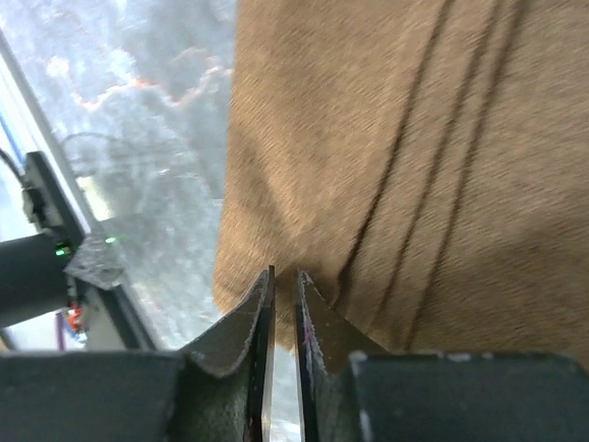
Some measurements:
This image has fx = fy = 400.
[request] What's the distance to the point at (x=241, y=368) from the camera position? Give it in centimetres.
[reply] 6.3cm.
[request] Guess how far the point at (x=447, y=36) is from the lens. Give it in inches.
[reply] 4.0in.
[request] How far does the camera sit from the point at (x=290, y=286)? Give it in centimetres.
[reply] 15.2cm.
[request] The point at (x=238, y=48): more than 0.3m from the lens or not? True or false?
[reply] False.
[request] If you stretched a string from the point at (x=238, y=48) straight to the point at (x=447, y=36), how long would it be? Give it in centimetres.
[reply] 7.7cm.
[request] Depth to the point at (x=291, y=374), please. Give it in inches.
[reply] 7.0in.
